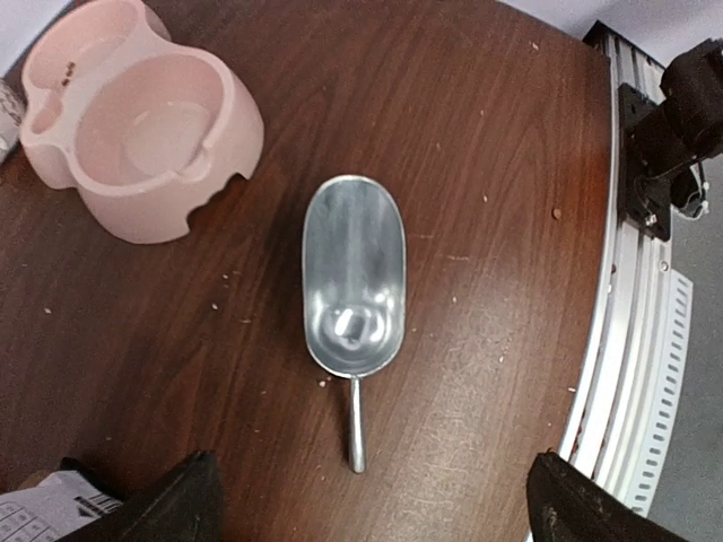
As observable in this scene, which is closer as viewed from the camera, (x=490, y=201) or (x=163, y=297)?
(x=163, y=297)

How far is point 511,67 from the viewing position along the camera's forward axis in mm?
333

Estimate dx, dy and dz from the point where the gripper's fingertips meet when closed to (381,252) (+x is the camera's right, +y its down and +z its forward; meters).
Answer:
(0.005, -0.070, 0.126)

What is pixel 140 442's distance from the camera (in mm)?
217

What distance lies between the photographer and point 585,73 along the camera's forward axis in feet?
1.146

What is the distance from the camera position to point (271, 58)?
0.301 metres

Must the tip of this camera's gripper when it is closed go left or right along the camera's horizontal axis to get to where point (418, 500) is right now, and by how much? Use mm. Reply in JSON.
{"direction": "right", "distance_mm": 31}

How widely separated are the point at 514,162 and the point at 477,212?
0.220ft

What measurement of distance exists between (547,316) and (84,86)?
16.42 inches

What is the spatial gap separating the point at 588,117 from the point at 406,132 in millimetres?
209

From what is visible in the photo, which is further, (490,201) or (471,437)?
(490,201)

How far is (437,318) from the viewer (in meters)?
0.262

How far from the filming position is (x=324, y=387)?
0.243 meters

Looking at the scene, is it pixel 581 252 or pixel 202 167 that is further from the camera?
pixel 581 252

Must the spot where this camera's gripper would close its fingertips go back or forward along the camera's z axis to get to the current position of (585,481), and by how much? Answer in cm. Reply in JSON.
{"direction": "back", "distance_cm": 2.1}

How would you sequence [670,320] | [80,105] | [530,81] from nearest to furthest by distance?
[80,105] → [670,320] → [530,81]

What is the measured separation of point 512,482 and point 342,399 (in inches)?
5.55

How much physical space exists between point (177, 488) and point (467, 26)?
0.449 m

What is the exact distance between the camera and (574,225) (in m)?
0.295

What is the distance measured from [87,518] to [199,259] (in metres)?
0.188

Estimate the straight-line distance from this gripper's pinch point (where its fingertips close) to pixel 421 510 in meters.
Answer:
0.175

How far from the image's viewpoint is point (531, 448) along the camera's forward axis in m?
0.247

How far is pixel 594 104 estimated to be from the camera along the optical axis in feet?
1.108

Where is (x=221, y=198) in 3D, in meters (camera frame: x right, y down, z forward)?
(-0.111, -0.063, 0.264)

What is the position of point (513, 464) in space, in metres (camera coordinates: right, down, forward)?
(0.104, 0.133, 0.243)

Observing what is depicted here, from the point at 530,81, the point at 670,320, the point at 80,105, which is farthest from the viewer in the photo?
the point at 530,81

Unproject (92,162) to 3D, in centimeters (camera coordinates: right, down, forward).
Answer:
(-20.7, -8.9, 22.0)
